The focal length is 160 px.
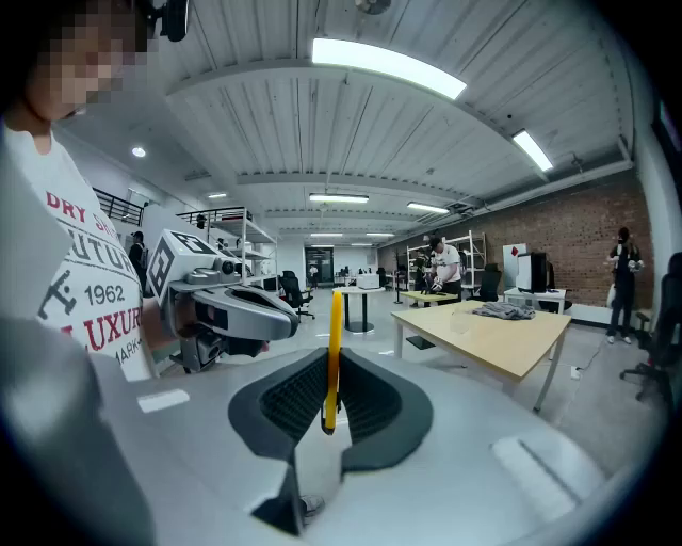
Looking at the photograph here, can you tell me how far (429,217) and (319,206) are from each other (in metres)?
3.669

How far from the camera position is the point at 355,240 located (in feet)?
19.692

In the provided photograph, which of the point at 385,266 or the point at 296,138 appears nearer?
the point at 296,138

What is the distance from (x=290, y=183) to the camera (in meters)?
2.763

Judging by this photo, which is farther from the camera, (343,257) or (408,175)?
(343,257)

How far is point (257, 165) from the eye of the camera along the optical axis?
2386 millimetres

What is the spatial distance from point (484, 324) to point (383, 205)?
14.163 feet

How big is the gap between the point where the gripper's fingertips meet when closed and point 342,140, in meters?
2.683

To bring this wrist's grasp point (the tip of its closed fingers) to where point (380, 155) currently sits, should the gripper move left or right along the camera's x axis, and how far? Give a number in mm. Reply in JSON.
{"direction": "right", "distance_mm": 704}

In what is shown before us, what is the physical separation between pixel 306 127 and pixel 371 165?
1374 millimetres

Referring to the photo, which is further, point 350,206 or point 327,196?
point 350,206

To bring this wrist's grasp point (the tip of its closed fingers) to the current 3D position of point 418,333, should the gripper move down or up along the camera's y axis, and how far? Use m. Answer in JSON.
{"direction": "down", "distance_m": 0.352}

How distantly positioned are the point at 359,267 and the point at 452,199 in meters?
3.892

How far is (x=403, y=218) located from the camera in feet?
16.915

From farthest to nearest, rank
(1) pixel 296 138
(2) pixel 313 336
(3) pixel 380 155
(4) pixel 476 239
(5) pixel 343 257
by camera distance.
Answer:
(5) pixel 343 257 > (4) pixel 476 239 > (2) pixel 313 336 > (3) pixel 380 155 > (1) pixel 296 138

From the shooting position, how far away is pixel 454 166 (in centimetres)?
231.8

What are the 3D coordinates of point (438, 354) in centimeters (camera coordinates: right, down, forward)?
(133.9, 112.5, 182.0)

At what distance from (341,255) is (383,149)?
425.9cm

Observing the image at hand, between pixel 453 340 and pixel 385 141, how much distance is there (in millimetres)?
2596

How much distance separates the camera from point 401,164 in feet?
8.214

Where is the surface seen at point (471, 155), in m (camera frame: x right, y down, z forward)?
(2.237, -1.953, 1.897)

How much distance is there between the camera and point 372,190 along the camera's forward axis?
3.327m

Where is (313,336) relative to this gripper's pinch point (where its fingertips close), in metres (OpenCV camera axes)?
(-0.451, 1.148, 2.703)

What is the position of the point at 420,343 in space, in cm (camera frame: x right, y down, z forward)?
(122.3, 109.6, 214.5)

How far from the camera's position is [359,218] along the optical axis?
4.989 meters

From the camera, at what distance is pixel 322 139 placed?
1.921 m

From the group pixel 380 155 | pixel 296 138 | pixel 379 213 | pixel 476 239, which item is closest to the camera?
pixel 296 138
